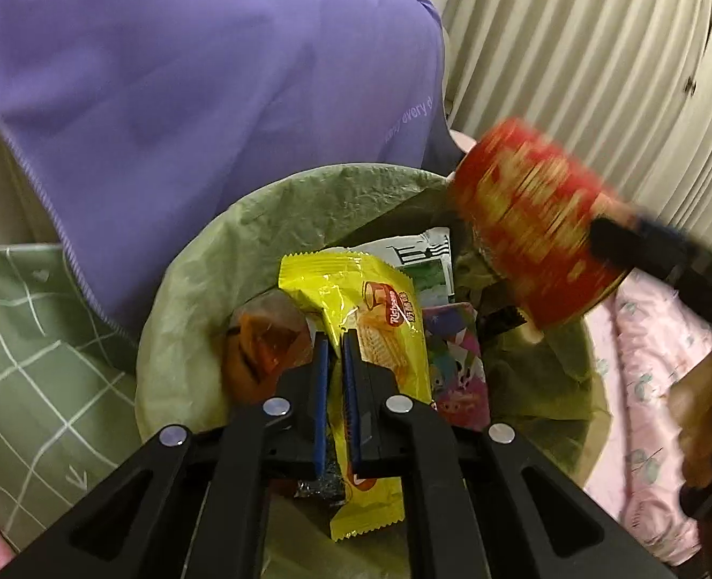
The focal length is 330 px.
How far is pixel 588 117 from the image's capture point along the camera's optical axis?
1090 mm

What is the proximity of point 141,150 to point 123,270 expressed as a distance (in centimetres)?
6.8

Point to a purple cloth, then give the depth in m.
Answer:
(207, 61), 0.150 m

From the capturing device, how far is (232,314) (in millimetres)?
154

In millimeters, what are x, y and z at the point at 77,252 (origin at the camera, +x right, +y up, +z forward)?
(-155, 18, 136)

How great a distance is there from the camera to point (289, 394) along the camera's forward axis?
8.6cm

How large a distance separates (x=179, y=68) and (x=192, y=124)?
0.121ft

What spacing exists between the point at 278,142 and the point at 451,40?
1653 millimetres

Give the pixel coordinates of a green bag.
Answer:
(282, 211)

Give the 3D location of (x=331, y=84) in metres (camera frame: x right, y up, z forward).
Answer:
(-0.021, 0.192, 0.269)

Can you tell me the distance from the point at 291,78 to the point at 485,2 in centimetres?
156.8

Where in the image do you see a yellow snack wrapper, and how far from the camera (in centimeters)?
(367, 307), 12.6 centimeters

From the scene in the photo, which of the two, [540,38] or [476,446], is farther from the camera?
[540,38]

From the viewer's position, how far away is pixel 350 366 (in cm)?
10.0

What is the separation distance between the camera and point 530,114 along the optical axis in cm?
129.4

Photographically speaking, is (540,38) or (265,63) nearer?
(265,63)

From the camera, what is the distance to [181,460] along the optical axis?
5.7 cm

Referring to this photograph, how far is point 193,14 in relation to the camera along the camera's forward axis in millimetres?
135

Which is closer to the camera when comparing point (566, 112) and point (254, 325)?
point (254, 325)

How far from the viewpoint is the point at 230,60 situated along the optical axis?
0.533 ft
